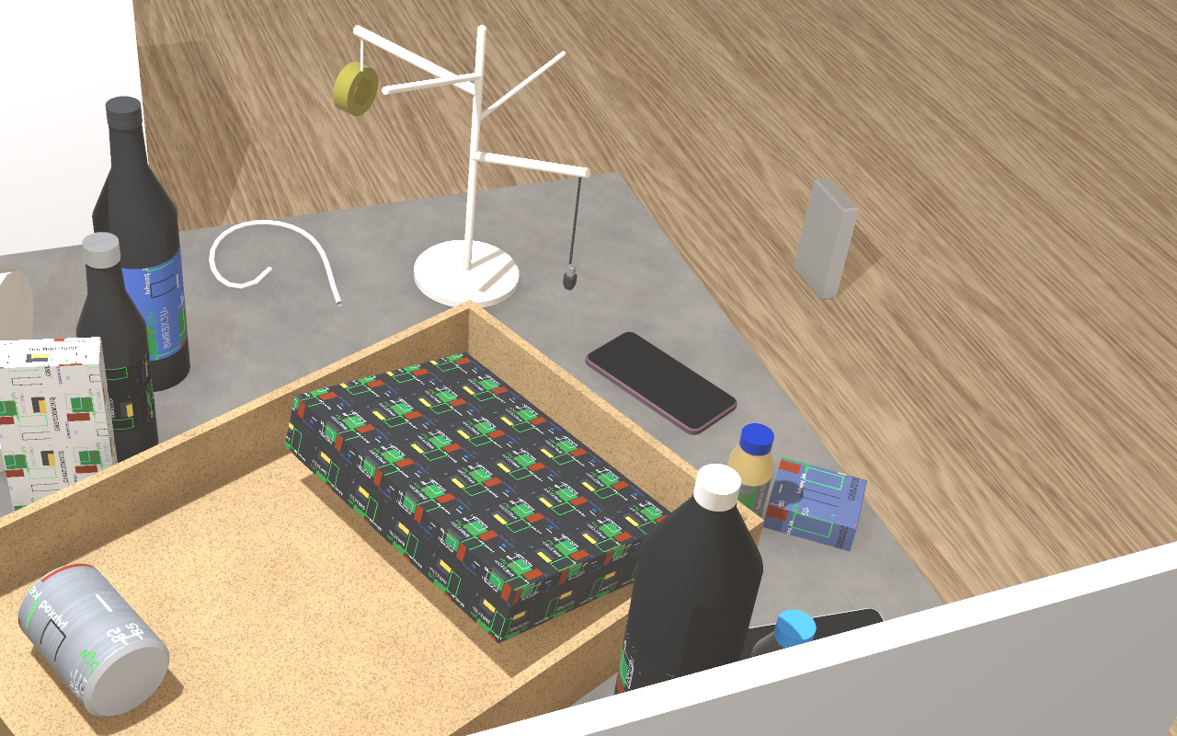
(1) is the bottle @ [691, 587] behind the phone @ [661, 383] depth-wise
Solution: No
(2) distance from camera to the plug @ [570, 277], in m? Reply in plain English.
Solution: It's about 1.58 metres away.
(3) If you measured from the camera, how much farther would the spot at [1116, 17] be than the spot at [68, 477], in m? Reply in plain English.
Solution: Just about 3.10 metres.
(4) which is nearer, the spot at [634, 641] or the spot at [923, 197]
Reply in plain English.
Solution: The spot at [634, 641] is nearer.
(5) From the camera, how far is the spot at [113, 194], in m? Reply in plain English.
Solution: 1.34 metres, roughly.
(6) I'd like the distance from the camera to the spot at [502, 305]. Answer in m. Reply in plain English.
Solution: It's 1.64 metres away.
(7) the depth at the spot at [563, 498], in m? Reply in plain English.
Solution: 1.31 metres.
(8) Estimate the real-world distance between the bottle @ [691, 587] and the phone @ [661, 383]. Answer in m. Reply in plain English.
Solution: About 0.55 metres.
